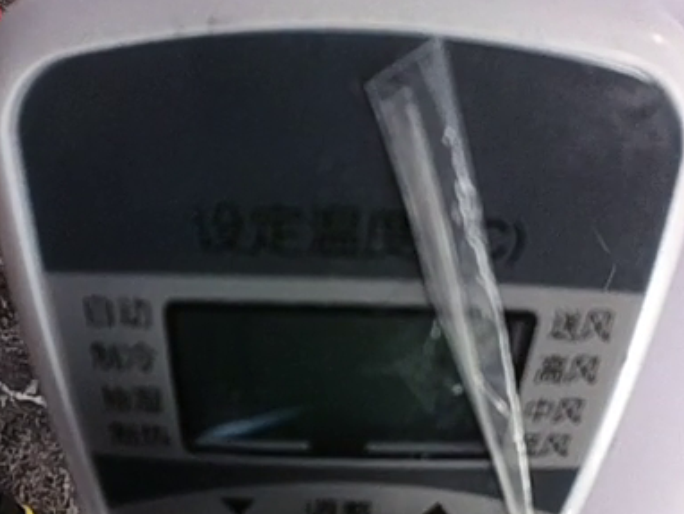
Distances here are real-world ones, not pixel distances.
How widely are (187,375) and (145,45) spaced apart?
2.8cm

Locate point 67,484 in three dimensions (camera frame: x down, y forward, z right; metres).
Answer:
(0.140, 0.338, -0.171)

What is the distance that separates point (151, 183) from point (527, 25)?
0.031 metres

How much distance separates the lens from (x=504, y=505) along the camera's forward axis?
0.191 ft

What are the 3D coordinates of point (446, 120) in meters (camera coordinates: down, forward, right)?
(-0.010, 0.045, 0.008)

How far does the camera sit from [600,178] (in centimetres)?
4.6

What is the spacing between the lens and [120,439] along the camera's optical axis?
54mm

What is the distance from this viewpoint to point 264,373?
0.170 feet

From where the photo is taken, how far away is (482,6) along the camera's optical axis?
1.70 inches

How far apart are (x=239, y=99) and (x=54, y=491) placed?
14.20 inches

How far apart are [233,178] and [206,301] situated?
0.011 metres

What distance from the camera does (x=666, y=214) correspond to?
0.047 meters

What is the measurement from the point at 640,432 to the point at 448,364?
0.775 metres

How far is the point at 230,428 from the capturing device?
5.4 cm

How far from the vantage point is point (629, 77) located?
0.043m

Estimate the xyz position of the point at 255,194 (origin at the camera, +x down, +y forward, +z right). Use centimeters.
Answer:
(-0.5, 4.7, -0.7)

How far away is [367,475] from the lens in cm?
5.6
